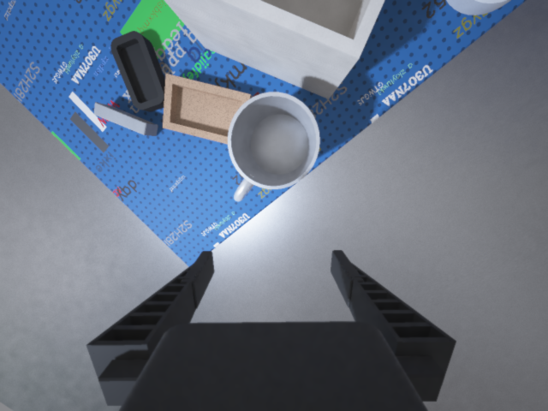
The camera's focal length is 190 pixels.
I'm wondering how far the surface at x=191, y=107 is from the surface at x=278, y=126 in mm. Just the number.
113
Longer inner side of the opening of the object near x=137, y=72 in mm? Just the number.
63
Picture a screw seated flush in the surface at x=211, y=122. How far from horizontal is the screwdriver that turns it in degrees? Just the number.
90
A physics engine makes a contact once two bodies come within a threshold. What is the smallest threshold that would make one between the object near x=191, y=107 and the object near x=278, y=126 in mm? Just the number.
4
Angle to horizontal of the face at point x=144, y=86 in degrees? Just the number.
0
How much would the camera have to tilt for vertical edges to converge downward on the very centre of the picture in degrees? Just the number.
17
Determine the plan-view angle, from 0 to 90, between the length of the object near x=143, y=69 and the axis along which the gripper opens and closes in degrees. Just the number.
75
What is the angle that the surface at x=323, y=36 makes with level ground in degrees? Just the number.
0
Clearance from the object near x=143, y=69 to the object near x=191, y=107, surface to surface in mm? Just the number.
4
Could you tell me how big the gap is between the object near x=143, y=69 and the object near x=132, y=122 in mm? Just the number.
12
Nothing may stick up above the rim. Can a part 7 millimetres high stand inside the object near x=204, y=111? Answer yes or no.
Yes.
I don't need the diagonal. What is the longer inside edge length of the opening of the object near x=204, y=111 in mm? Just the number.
85
